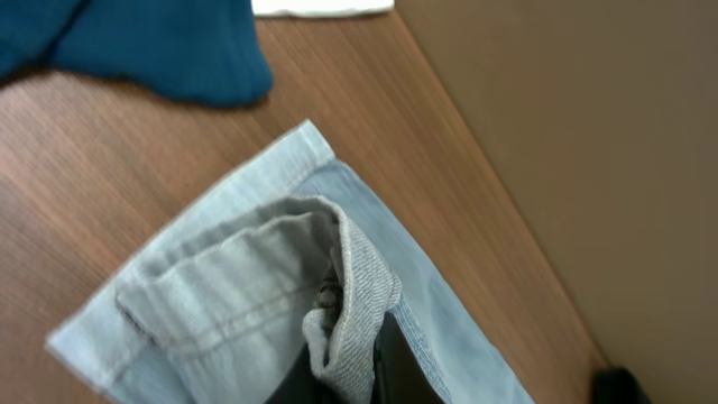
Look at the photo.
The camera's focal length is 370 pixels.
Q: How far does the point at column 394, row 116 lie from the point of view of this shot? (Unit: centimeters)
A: 37.1 cm
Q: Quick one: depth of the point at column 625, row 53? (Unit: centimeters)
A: 31.9 cm
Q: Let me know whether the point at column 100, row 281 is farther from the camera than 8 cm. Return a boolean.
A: true
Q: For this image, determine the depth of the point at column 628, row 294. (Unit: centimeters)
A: 48.0 cm
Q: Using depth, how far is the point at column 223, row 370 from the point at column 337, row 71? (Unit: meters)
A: 0.258 m
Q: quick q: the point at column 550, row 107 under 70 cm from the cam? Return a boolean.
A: true
